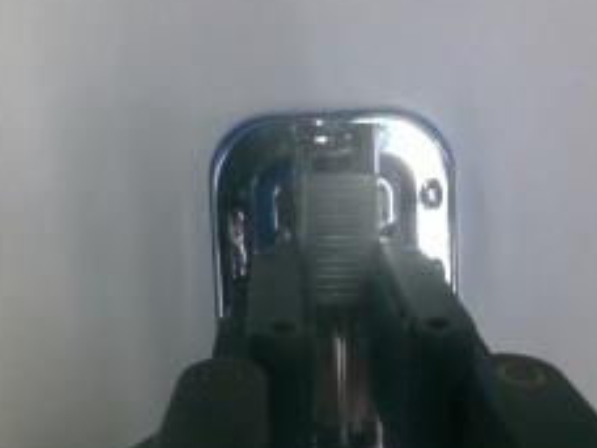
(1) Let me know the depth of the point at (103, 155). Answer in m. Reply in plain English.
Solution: Looks like 0.144 m.
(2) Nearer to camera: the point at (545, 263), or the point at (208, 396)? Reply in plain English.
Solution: The point at (208, 396) is closest.
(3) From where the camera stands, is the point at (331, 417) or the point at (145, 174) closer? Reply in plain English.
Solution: The point at (331, 417), I think.
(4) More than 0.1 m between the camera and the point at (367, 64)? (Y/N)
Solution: Y
